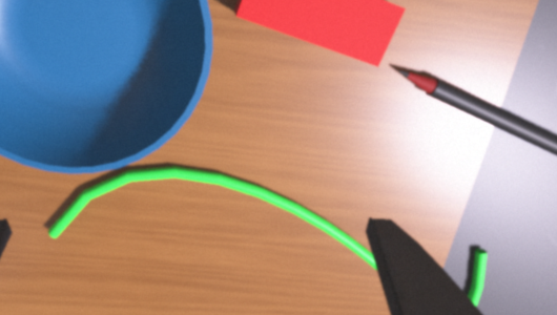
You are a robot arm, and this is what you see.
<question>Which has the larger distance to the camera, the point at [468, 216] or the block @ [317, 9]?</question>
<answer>point at [468, 216]</answer>
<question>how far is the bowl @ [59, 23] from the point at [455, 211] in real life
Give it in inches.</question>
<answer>8.9</answer>
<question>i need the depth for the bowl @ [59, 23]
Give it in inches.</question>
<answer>7.5</answer>
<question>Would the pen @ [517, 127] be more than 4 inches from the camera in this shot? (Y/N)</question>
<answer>Y.</answer>
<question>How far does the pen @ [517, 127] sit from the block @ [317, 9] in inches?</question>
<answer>4.7</answer>
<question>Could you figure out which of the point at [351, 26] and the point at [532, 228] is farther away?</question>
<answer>point at [532, 228]</answer>
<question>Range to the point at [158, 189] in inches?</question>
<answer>9.3</answer>
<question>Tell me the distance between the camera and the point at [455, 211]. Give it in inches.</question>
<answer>10.7</answer>
